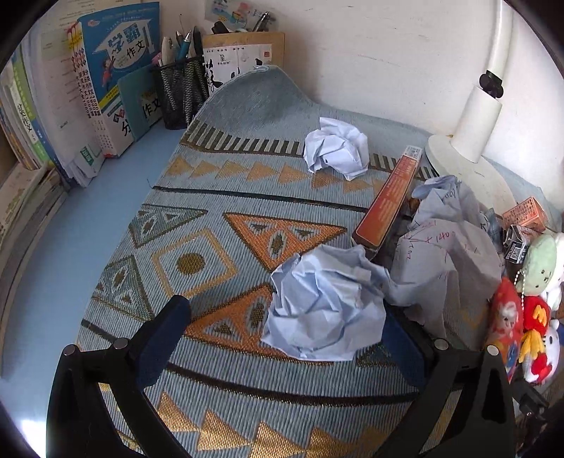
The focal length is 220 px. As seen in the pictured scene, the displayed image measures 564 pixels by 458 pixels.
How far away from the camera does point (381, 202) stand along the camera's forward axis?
0.491 ft

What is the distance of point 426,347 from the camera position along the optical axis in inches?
2.30

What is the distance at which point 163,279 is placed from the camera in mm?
135

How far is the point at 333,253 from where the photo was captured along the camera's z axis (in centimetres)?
9.5

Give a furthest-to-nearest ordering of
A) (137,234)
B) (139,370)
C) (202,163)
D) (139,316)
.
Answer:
(202,163), (137,234), (139,316), (139,370)

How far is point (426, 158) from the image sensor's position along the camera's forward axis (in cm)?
22.7

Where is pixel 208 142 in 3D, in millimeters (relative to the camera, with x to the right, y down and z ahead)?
(-82, -108, 230)

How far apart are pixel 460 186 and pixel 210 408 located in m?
0.21

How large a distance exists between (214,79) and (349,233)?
23.8cm

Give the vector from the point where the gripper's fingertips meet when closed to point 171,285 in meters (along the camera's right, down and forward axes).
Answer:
(-0.072, 0.000, 0.002)

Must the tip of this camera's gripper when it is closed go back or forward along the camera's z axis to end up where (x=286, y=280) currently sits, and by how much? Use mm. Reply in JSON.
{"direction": "back", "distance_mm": 34}

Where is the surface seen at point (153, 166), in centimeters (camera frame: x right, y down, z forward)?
(-15.2, -8.2, 22.2)

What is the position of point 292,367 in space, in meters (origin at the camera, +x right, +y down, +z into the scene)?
(0.007, 0.073, 0.103)

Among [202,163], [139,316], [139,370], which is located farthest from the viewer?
[202,163]

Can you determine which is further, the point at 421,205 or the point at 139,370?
the point at 421,205

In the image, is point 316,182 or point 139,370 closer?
point 139,370

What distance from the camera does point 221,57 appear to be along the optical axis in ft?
0.60

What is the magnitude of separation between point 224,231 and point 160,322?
0.299ft

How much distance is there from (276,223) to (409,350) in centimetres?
12.5

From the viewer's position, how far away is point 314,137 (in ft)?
0.55

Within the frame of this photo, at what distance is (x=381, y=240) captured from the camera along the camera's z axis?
129mm

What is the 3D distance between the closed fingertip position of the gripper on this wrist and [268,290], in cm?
0.6

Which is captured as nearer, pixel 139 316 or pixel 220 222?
pixel 139 316

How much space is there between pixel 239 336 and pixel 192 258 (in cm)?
6.5

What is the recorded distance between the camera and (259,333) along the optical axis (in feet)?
0.38

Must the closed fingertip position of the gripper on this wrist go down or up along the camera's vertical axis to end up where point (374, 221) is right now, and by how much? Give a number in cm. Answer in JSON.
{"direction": "up", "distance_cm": 4.4}

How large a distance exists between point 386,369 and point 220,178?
204 millimetres
